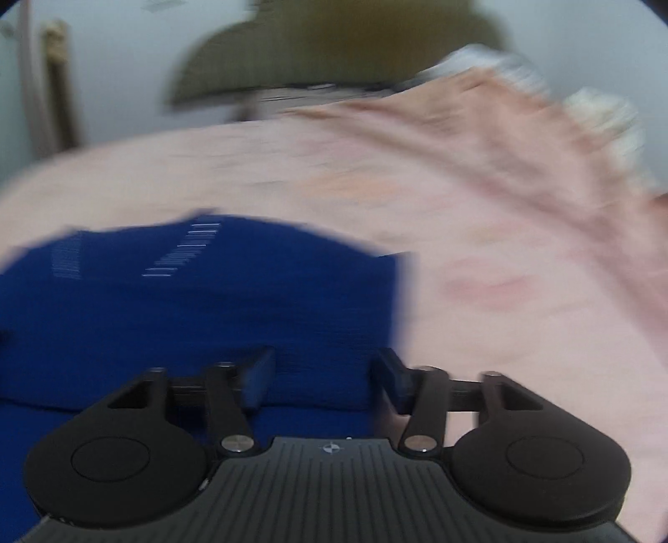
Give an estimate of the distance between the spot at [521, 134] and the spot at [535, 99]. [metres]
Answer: Approximately 0.158 meters
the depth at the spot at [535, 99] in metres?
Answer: Approximately 0.452 meters
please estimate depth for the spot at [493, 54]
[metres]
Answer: Approximately 0.541 meters
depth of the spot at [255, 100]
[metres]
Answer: Approximately 1.041 meters
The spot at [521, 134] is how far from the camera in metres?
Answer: Approximately 0.411 meters
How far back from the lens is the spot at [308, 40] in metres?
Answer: Approximately 1.047 meters
